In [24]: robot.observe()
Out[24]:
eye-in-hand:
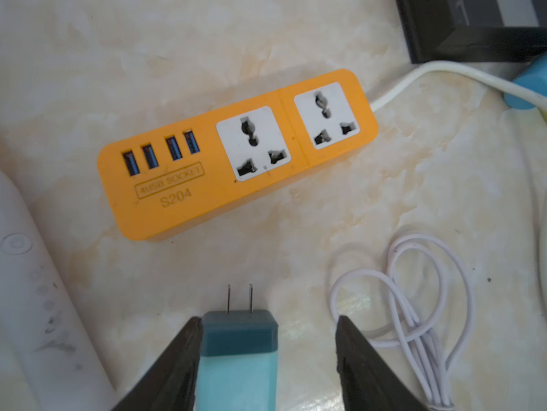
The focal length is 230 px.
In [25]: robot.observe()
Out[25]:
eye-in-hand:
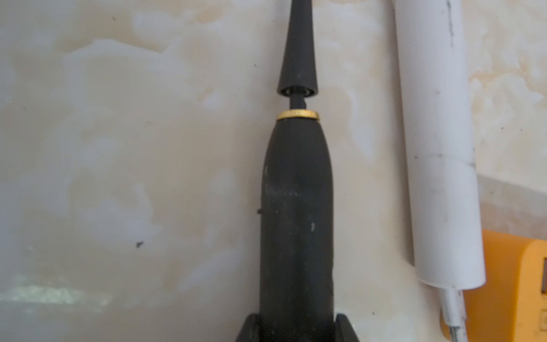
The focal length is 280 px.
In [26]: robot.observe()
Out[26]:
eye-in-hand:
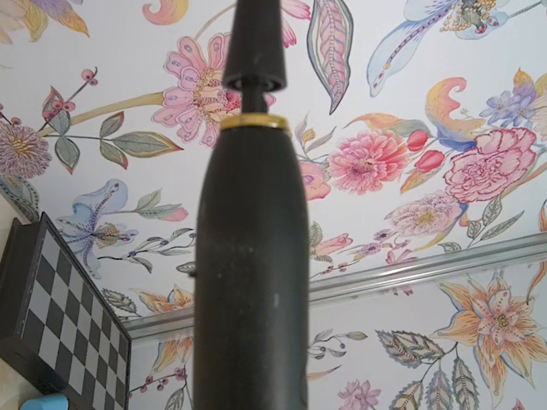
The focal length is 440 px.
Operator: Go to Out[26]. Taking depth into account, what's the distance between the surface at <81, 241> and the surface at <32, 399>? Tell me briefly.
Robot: Roughly 9.1 inches.
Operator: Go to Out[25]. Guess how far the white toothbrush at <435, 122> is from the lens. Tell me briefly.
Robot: About 3.8 inches from the camera.
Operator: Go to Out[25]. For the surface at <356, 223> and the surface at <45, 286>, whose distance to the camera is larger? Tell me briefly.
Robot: The surface at <356, 223>, I'd say.
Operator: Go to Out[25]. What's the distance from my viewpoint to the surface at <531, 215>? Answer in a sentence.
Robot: The surface at <531, 215> sits about 5.2 inches away.
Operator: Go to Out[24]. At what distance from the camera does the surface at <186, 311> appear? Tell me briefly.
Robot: Around 5.3 inches.
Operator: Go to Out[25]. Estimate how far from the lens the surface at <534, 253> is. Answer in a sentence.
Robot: I'd estimate 3.6 inches.
